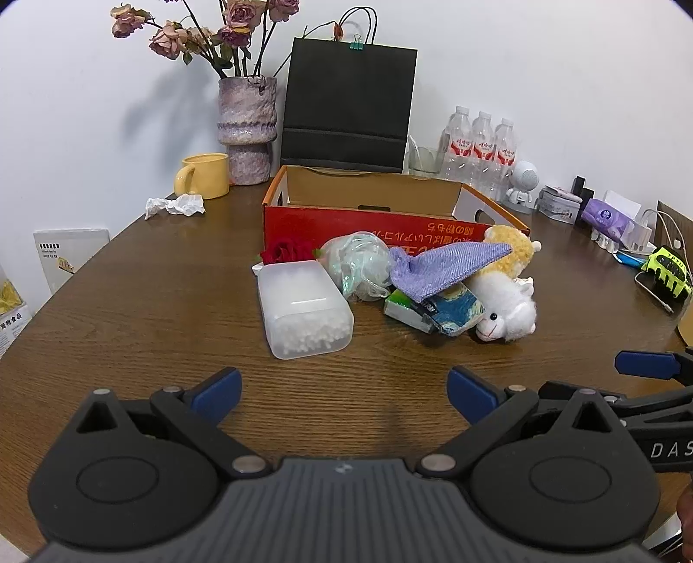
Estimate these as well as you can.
Q1. What distance is the blue-printed tissue pack @ column 438, row 307 from the camera at? Measure in cm.
A1. 26.5 centimetres from the camera.

Q2. What's the depth of the wooden table @ column 130, row 304 in this frame? Measure in cm.
A2. Maybe 28.3 centimetres.

Q3. What is the distance between the camera and the black paper bag @ column 346, row 104? Measure in cm.
A3. It's about 57.5 centimetres away.

Q4. Give the depth of the translucent plastic case @ column 302, row 309 relative to the camera. Measure in cm.
A4. I'd estimate 23.6 centimetres.

Q5. Please determine how far apart the translucent plastic case @ column 302, row 309 and the wooden table @ column 130, row 304 are. Measure in cm.
A5. About 19.8 centimetres apart.

